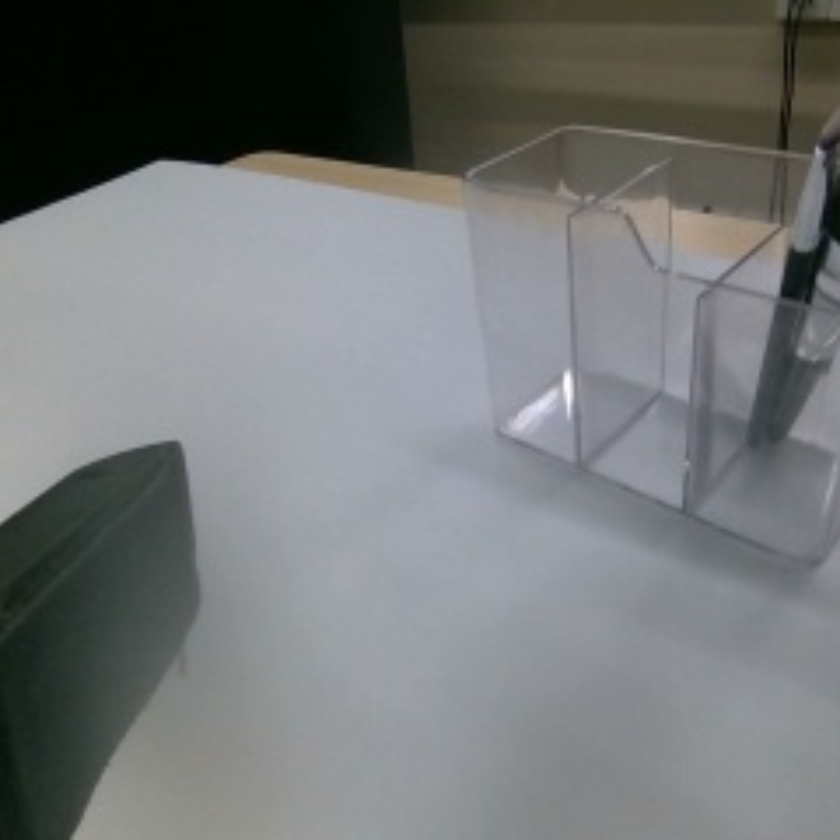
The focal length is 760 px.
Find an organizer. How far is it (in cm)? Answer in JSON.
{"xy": [628, 222], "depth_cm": 20.2}
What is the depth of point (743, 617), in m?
0.213
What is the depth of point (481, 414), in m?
0.305
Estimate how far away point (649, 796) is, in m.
0.177
